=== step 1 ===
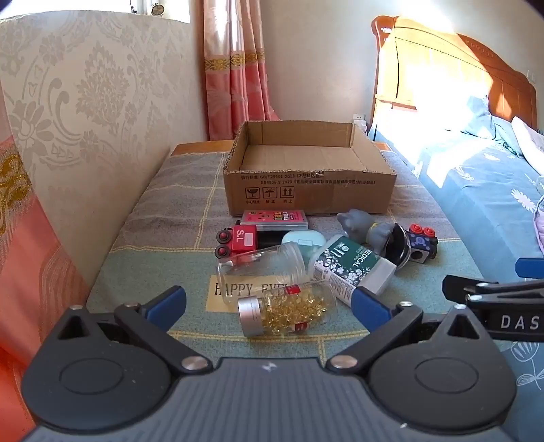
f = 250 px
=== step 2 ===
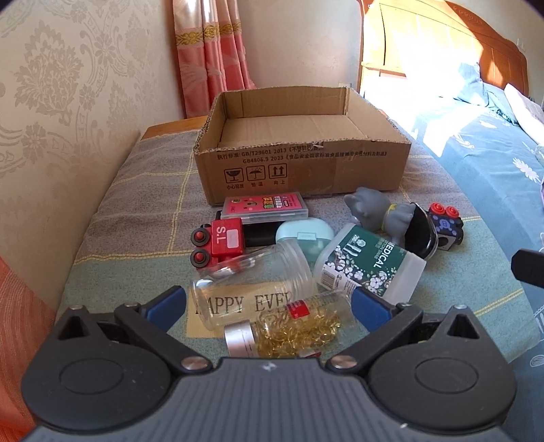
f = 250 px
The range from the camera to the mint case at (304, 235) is 242 mm.
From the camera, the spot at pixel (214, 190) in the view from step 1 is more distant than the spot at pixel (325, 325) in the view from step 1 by 192 mm.
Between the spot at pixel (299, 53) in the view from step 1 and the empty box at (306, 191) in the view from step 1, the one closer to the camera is the empty box at (306, 191) in the view from step 1.
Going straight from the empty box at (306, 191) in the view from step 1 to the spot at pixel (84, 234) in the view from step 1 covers 321 mm.
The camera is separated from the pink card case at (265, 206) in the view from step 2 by 266 mm.
